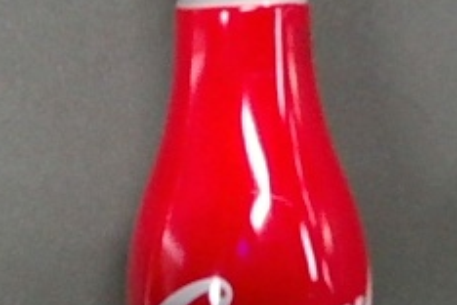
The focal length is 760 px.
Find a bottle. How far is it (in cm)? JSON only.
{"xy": [247, 268], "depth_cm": 13.8}
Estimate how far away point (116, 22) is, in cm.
18.1
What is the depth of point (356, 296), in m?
0.147
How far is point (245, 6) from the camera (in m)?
0.143
